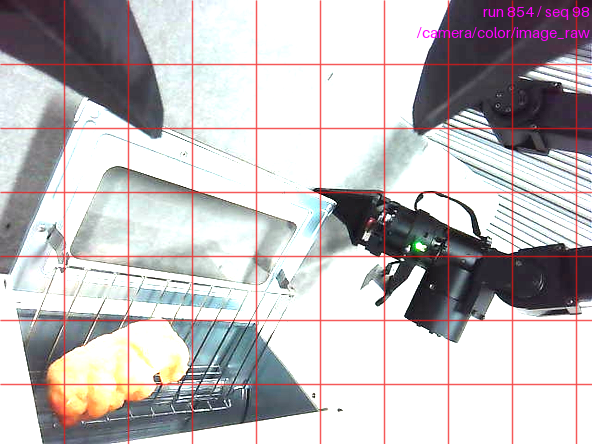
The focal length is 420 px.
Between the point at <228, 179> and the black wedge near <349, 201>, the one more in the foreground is the point at <228, 179>.
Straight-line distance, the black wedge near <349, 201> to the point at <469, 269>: 15.1cm.
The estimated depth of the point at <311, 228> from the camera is 50.5cm.
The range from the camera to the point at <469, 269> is 42.2cm.
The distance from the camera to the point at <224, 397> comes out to 50.0cm.
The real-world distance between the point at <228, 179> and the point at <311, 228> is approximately 14.0cm.
